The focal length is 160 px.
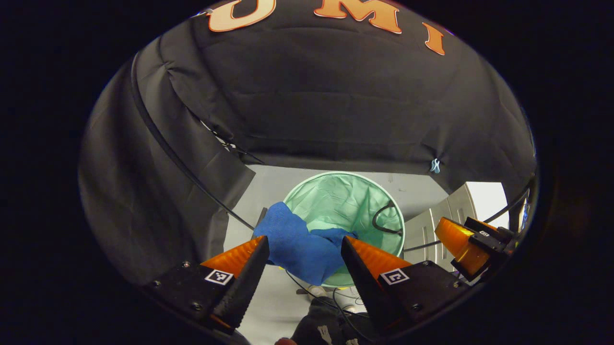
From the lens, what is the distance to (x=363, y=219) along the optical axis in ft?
1.84

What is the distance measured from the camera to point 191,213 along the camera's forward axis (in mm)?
596

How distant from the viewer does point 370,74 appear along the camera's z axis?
1.535ft

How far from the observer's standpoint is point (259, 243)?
4.96 inches

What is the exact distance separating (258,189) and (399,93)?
1.02 meters

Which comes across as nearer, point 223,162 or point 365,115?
point 365,115

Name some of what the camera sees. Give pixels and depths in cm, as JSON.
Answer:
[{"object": "blue garment", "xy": [298, 242], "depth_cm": 34.0}, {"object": "round green hamper", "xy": [345, 203], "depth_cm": 61.9}]

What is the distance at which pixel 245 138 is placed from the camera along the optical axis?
83.1cm

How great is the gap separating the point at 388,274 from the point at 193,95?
85.3cm

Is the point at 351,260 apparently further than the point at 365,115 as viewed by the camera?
No

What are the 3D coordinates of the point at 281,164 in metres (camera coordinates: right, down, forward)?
(-0.172, -0.086, 1.050)

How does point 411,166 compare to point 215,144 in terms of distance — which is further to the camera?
point 411,166

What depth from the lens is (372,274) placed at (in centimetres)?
7.1

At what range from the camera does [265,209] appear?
84.5 cm

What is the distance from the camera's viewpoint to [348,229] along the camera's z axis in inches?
26.97

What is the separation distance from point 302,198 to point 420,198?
39.06 inches

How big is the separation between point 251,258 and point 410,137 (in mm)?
1017

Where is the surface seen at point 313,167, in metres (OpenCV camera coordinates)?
(0.047, -0.055, 1.055)
